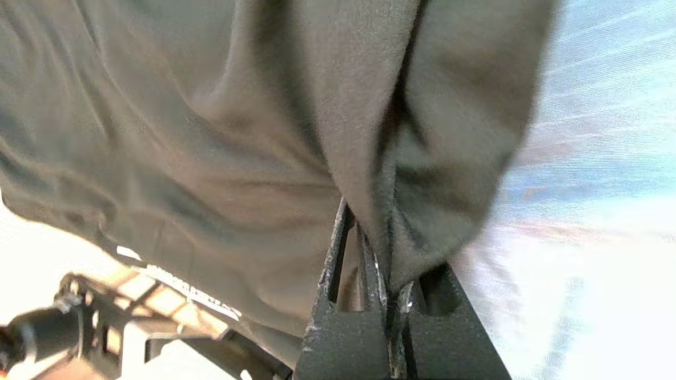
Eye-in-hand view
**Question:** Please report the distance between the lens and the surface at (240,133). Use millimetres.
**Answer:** 160 millimetres

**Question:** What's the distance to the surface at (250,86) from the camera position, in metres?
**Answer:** 0.142 metres

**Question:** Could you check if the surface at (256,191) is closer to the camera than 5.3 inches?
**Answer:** no

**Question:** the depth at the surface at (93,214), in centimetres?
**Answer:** 27.0 centimetres

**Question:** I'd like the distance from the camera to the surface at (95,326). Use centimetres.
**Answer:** 64.8 centimetres

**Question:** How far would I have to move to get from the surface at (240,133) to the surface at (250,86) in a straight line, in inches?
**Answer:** 1.0 inches

